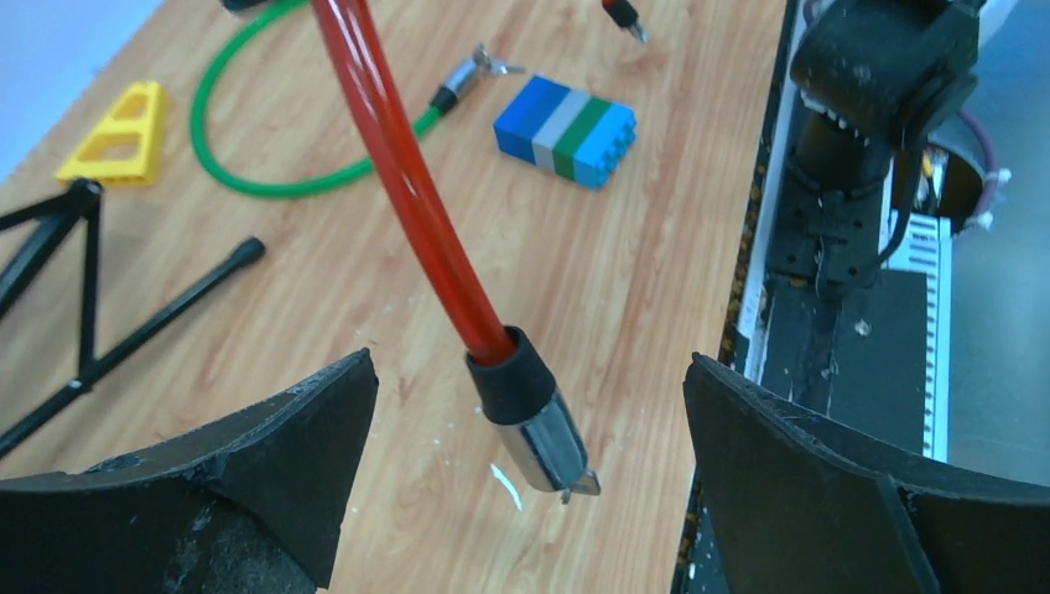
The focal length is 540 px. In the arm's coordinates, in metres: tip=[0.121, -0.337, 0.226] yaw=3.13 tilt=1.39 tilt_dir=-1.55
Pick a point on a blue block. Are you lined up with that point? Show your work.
Blue block: at (519, 123)
Going straight down, the gripper lands at: (529, 364)
Gap right in the image ≈ -0.041 m
Gap up in the image ≈ 0.283 m
Image right, in the arm's axes = (cos(yaw), sin(yaw)) = (cos(3.13), sin(3.13)) = (-1.000, 0.012)
Image up, in the arm's axes = (-sin(yaw), cos(yaw)) = (-0.012, -1.000)
Move = gap right · image right + gap up · image up = -0.041 · (-1.000, 0.012) + 0.283 · (-0.012, -1.000) = (0.038, -0.283) m
Goal = tip + move = (0.121, -0.337) + (0.038, -0.283) = (0.159, -0.620) m
Distance to move = √(0.038² + (-0.283)²) = 0.286 m
Lined up (within 0.02 m)? 0.286 ≥ 0.02, so no
